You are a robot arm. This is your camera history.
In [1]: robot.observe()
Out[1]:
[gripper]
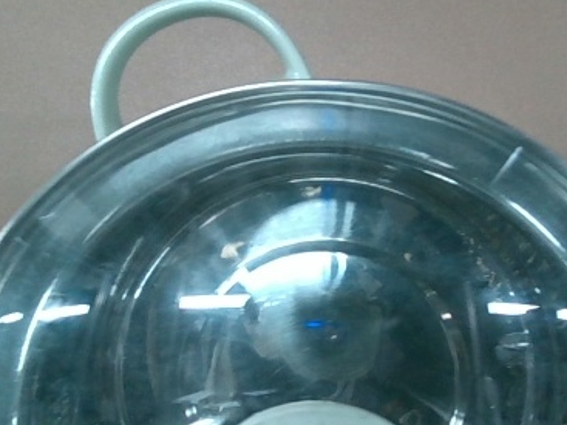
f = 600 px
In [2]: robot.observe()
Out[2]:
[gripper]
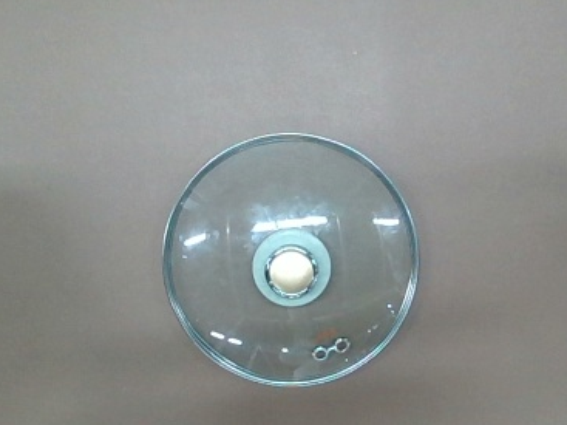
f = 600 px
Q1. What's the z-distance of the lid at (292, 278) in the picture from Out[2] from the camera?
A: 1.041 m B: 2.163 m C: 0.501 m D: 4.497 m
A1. C

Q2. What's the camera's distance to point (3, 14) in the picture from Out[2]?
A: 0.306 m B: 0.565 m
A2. B

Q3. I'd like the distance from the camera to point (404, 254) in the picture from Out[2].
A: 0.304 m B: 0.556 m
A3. B

